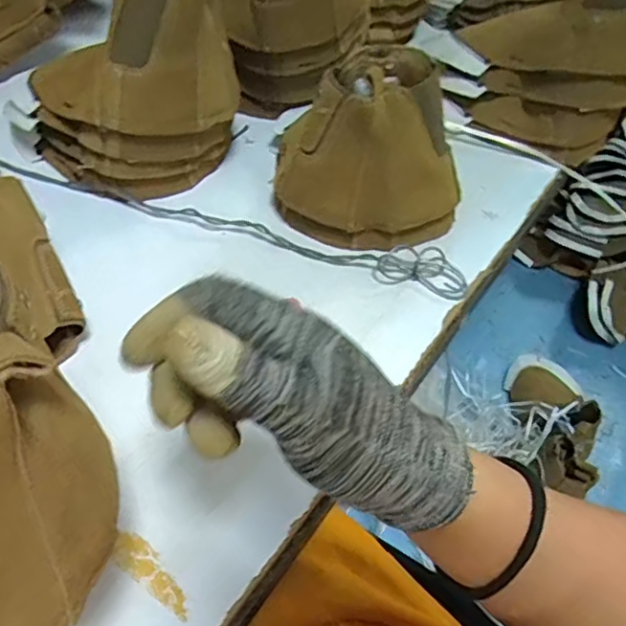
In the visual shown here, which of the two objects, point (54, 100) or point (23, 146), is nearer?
point (54, 100)

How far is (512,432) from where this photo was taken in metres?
1.259

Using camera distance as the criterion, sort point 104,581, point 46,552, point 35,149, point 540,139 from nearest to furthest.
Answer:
point 46,552
point 104,581
point 35,149
point 540,139

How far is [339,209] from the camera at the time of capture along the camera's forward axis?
54.1 centimetres

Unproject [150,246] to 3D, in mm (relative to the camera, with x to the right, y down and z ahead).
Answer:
(-162, -67, 596)

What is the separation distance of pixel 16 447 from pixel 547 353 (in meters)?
1.476

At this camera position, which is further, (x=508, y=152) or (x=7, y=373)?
(x=508, y=152)

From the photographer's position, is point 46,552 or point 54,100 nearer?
point 46,552

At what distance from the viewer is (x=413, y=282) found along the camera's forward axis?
543 millimetres

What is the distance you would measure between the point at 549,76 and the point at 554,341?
3.342 ft

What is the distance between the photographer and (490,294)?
5.713ft

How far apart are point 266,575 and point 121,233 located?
14.60 inches

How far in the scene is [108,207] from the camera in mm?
602

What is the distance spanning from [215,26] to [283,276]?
230 mm

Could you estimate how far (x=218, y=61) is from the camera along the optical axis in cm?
54.5

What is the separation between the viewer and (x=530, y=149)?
26.93 inches

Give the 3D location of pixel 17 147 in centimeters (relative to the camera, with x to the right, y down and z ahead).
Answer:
(-31.8, -17.8, 64.1)

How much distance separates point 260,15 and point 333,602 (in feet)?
1.830

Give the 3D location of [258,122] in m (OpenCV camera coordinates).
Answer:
(-0.063, -0.220, 0.689)

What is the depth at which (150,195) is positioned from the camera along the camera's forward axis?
59.8 centimetres

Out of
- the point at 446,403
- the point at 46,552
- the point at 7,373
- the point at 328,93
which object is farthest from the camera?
the point at 446,403

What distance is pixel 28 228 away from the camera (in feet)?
1.499
